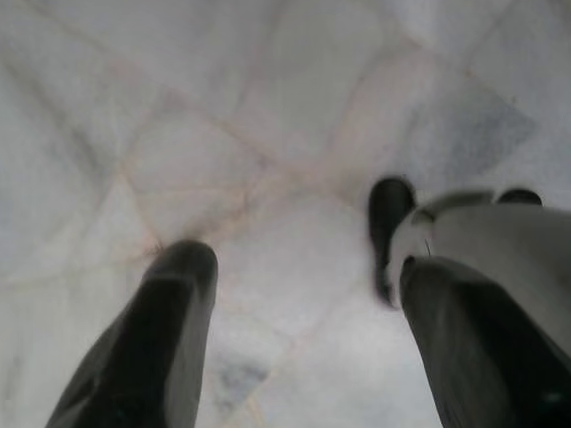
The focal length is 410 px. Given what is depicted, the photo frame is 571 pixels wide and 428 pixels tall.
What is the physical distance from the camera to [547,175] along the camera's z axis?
2.011 ft

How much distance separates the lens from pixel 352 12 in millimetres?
598

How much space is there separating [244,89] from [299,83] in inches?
3.28

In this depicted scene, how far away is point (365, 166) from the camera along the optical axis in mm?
620

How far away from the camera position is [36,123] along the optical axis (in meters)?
0.634

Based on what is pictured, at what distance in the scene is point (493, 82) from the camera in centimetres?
60.2

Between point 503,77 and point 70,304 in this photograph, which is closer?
point 503,77

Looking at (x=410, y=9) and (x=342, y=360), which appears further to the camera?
(x=342, y=360)

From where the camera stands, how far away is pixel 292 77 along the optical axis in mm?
611

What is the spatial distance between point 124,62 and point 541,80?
2.017ft

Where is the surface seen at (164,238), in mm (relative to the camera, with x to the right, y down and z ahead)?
(-192, 39, 646)

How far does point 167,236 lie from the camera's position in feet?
2.116

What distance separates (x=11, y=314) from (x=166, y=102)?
17.55 inches

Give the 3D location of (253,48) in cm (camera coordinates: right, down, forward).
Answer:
(-4.8, -24.5, 60.8)

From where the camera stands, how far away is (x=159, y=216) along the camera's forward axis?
0.642 m

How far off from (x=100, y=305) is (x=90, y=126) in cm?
29.0

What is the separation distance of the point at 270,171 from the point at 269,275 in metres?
0.162

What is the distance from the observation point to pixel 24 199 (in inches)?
25.55

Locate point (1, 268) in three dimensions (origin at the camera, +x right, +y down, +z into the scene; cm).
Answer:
(-47.4, 9.1, 66.4)

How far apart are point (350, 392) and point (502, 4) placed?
625 mm
